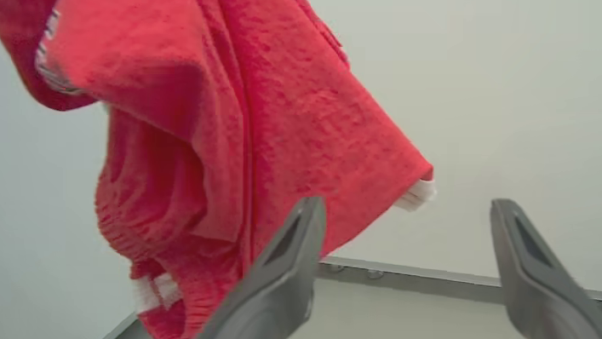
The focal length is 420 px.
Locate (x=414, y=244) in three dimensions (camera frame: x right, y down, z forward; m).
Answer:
(0.220, 0.146, 0.782)

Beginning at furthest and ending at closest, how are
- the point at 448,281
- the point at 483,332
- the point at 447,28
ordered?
1. the point at 448,281
2. the point at 483,332
3. the point at 447,28

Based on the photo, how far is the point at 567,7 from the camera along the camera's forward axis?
527 millimetres

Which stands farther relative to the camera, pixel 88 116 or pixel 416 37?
pixel 88 116

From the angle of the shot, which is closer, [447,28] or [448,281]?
[447,28]

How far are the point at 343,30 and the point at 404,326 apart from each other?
556mm

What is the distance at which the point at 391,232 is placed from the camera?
0.795 meters

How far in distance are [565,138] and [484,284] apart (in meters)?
0.322

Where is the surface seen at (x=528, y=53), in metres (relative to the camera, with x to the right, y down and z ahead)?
(0.333, -0.176, 0.571)

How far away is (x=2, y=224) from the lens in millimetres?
650

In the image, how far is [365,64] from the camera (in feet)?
2.290

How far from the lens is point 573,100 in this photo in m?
0.561

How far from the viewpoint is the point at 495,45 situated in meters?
0.591

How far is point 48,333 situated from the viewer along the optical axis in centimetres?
70.2

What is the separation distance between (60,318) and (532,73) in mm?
831

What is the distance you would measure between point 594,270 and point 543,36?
0.414 metres

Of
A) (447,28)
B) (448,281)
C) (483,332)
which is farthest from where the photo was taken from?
(448,281)

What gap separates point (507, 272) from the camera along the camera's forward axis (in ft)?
0.265

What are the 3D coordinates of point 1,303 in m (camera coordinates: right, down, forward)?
(-0.415, 0.190, 0.649)

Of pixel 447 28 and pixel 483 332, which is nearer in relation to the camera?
pixel 447 28

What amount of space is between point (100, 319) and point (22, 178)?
10.72 inches

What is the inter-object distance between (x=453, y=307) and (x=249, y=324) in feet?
2.712

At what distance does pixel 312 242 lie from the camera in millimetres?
102
